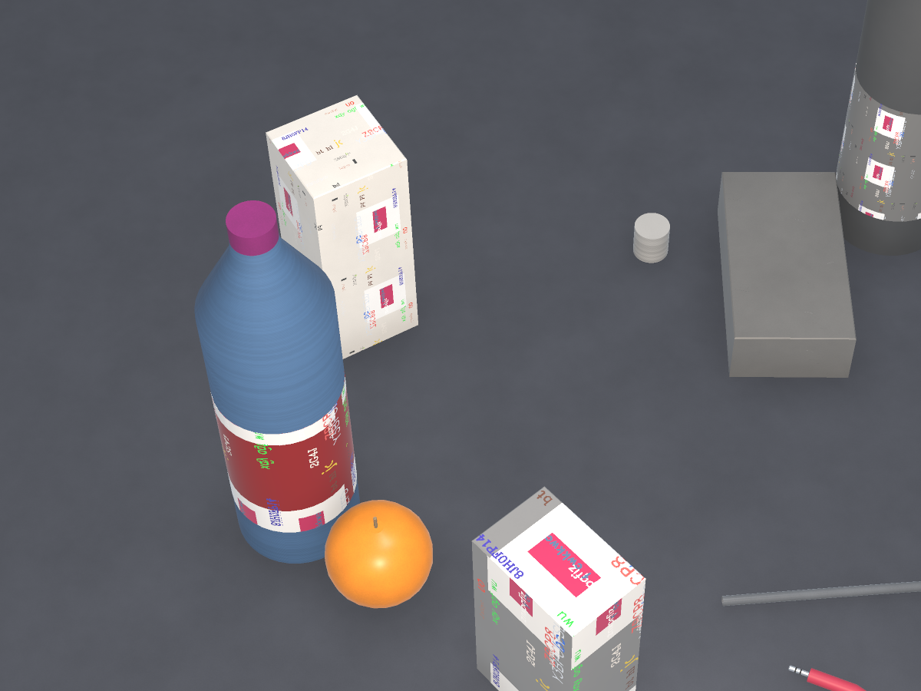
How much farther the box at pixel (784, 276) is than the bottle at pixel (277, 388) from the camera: 25 centimeters.
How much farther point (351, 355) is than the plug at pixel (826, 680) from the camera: 19 centimeters.
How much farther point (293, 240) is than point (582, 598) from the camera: 27 centimeters.
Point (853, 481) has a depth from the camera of 139 centimeters.
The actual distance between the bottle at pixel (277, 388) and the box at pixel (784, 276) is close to 44 centimeters.
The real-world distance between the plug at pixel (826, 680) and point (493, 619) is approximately 23 centimeters.
